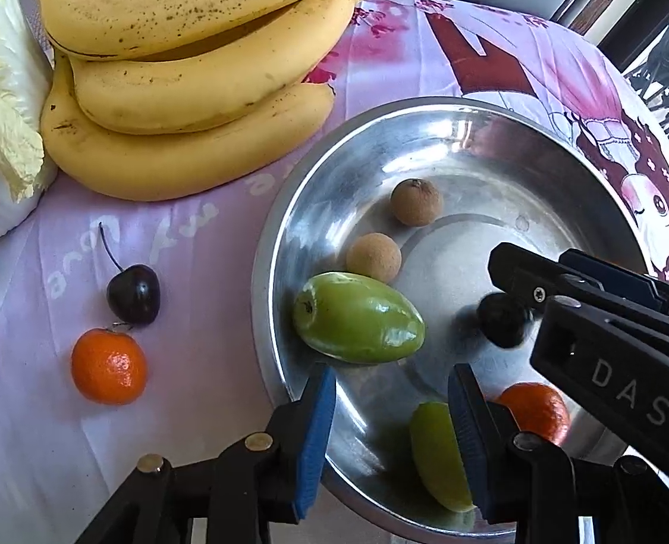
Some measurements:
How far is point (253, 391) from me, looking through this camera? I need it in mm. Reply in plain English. The z-distance from the camera to point (253, 391) is 158 millimetres.
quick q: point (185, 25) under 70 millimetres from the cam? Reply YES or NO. NO
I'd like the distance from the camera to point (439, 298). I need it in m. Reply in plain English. The range from the camera to point (439, 298) is 0.183 metres.
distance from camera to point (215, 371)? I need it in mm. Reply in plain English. From where the picture was taken, point (215, 371) is about 159 millimetres away.
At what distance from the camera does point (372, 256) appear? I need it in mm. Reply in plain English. The distance from the camera to point (372, 256) is 164 millimetres.
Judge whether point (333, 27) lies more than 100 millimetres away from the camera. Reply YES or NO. YES
